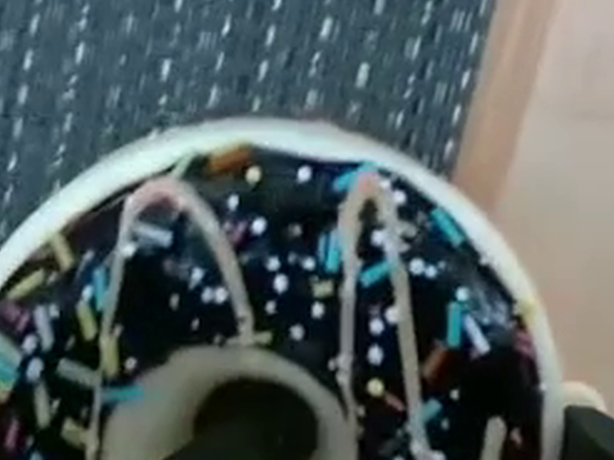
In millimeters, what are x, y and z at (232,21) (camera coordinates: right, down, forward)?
(-11, -30, 119)

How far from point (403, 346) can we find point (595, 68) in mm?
49

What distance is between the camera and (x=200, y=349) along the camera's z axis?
0.336 feet

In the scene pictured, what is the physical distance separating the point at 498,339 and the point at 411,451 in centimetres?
1.8

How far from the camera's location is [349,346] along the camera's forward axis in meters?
0.100

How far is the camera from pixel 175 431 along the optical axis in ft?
0.341

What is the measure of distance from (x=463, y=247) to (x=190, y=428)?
42mm

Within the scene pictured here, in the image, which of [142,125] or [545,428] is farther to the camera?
[142,125]

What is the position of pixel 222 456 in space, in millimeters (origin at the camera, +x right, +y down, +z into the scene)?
(-9, 25, 88)

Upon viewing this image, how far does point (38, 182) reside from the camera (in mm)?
125

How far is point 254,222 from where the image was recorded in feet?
0.333

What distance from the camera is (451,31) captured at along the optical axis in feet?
0.380

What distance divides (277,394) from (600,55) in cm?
6.5

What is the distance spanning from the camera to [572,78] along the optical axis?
11.4 cm

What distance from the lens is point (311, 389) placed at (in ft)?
0.333

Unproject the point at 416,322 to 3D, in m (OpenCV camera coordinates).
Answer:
(0.014, 0.012, 0.100)

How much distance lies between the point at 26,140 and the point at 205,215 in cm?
3.9

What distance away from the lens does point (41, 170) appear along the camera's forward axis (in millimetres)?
124

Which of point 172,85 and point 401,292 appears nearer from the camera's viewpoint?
point 401,292

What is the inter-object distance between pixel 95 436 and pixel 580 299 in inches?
2.78
